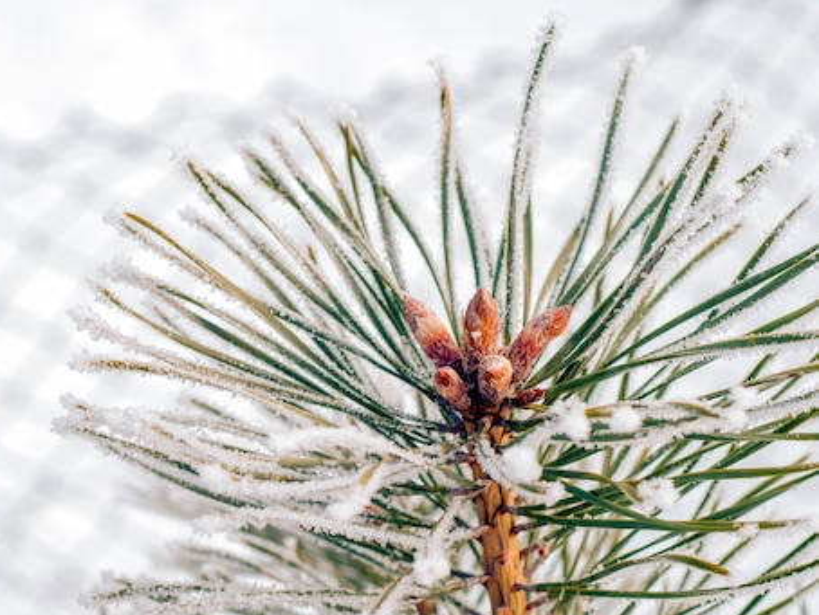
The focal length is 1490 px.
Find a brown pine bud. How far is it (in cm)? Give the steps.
Position in the image: (480, 329)
Endpoints: (471, 370), (484, 289)
Apparent size = sqrt((484 - 471)^2 + (370 - 289)^2) = 82 px
Actual size ≈ 1.2 cm
Depth = focal length * actual size / apparent size = 1490 * 1.2 / 82 = 21.8 cm
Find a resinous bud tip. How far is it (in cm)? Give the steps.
Position in the image: (536, 339)
Endpoints: (513, 381), (563, 307)
Apparent size = sqrt((563 - 513)^2 + (381 - 307)^2) = 89 px
Actual size ≈ 1.3 cm
Depth = focal length * actual size / apparent size = 1490 * 1.3 / 89 = 21.8 cm
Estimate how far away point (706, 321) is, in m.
0.21
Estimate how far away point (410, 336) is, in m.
0.24
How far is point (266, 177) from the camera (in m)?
0.23
